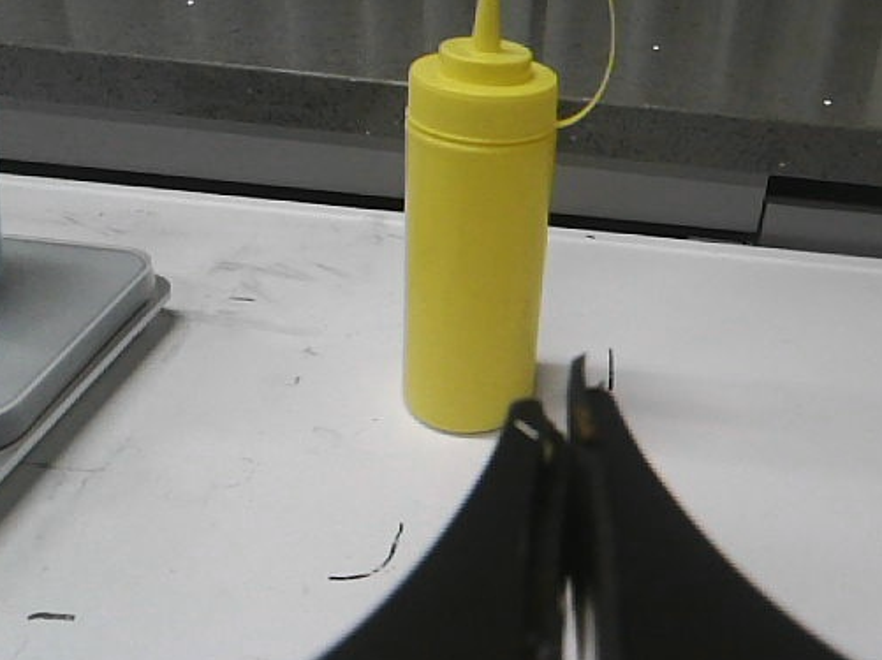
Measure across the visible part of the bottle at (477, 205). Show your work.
Physical size ~ 17.5 cm
Edges: (427, 423), (515, 42)
Size in pixels = sqrt((515 - 427)**2 + (423 - 42)**2) = 391 px
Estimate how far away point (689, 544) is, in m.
0.077
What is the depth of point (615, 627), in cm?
6.5
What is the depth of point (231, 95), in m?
0.570
